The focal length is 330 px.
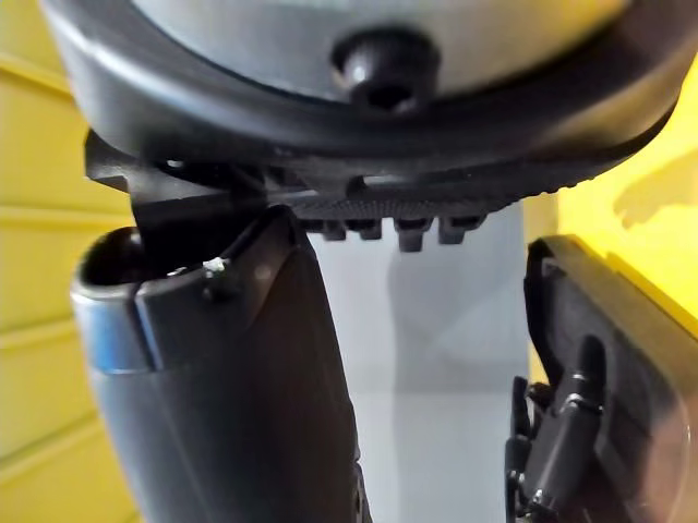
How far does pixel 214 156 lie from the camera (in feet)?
0.202

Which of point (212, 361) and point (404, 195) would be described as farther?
point (404, 195)

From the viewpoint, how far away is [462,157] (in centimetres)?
6.0

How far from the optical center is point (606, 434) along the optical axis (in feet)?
0.336

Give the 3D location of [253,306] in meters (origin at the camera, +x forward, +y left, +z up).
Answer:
(0.063, 0.020, -0.008)

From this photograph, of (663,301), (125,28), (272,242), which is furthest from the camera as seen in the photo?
(663,301)

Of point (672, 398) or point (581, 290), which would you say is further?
point (581, 290)

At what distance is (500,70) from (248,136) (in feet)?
0.140

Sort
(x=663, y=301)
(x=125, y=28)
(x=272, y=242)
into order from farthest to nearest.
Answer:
(x=663, y=301) → (x=272, y=242) → (x=125, y=28)

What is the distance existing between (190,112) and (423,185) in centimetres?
4.8

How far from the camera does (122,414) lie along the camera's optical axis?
0.059 metres

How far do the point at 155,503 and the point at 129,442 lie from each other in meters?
0.015

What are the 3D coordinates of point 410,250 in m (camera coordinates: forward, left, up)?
(0.117, -0.019, 0.006)

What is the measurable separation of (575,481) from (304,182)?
0.412 ft

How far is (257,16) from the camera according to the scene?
0.048m

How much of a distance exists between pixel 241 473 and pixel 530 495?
0.355 feet

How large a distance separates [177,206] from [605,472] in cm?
14.1

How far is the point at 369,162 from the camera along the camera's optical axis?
62mm

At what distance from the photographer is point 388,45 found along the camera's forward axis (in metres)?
0.048

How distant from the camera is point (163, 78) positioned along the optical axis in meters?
0.052

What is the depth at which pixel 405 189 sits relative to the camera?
0.077 meters

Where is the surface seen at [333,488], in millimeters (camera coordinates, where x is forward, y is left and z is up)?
(82, 6, -55)
